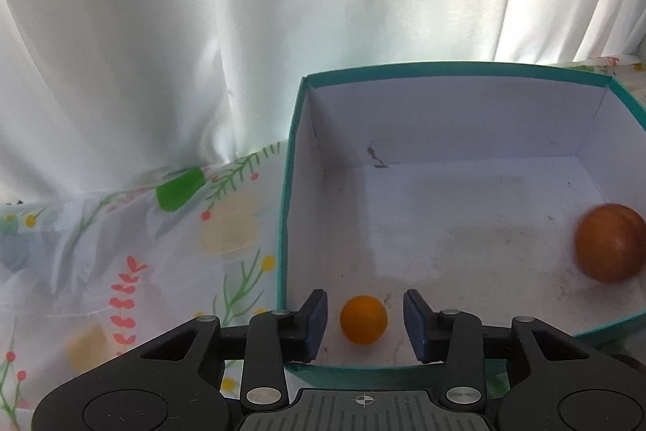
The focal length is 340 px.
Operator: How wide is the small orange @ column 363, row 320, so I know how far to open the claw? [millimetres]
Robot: My estimate is 32 mm.
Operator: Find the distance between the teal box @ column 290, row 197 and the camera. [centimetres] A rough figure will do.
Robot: Somewhere near 18 cm.
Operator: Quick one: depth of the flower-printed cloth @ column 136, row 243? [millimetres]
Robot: That's 280 mm.
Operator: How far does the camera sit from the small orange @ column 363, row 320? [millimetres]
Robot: Maybe 207 mm.
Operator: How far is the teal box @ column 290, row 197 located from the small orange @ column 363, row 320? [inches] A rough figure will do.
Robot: I'd say 4 in.
